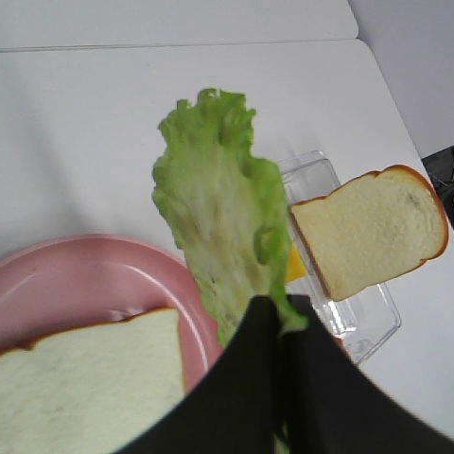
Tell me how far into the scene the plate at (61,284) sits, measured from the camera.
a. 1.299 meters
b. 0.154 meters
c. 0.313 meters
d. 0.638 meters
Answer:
c.
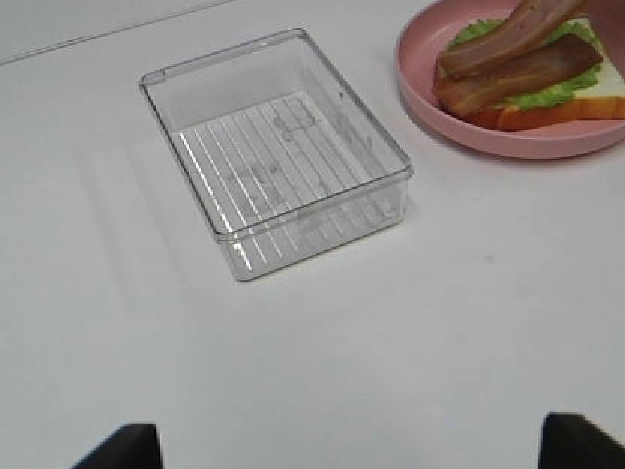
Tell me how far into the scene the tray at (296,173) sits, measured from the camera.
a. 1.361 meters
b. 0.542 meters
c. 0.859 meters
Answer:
b.
